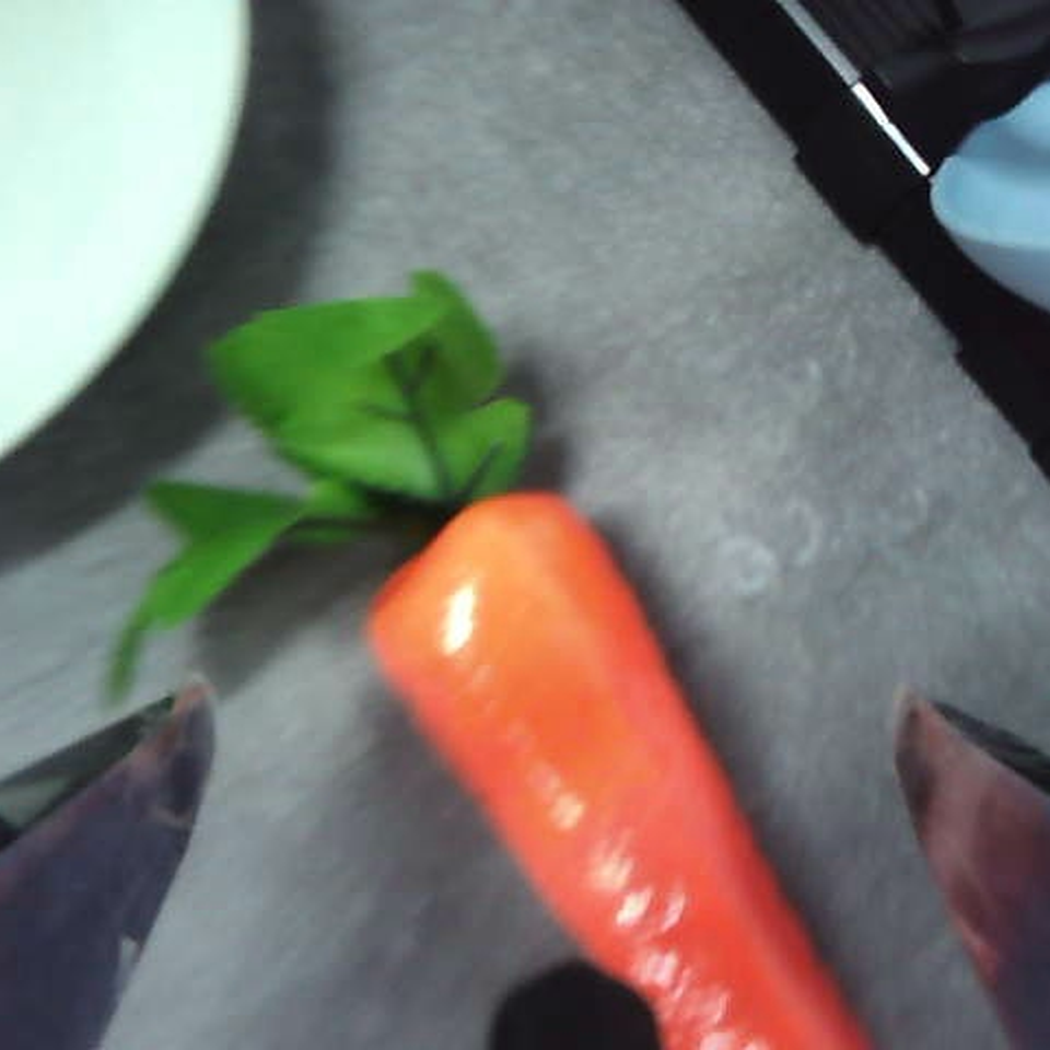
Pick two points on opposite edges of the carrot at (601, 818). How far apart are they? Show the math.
Physical span ≈ 3.4 cm
Edges: (523, 868), (712, 750)
Span in the image = √((712 − 523)² + (868 − 750)²) = 223 px
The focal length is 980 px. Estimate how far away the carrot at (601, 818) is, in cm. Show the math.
Distance from the camera = focal length × physical span / span in the image = 980 × 3.4 / 223 = 14.9 cm
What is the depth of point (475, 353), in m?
0.163
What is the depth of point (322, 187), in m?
0.193
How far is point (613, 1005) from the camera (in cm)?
16.6
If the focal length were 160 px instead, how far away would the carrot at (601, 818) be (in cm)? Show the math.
Distance from the camera = focal length × physical span / span in the image = 160 × 3.4 / 223 = 2.4 cm
